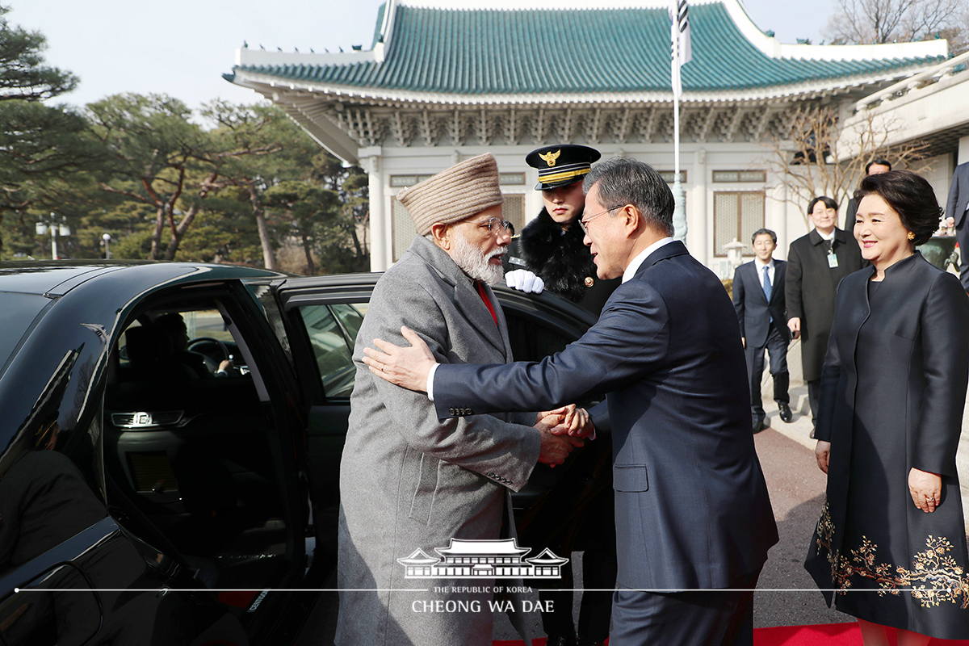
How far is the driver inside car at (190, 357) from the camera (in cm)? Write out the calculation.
Opposite edges: (158, 317), (226, 377)
Real span ≈ 39.2 cm
Span in the image = √((226 - 158)² + (377 - 317)²) = 91 px
Focal length ≈ 610 px
Distance from the camera = focal length × real span / span in the image = 610 × 39.2 / 91 = 262.8 cm
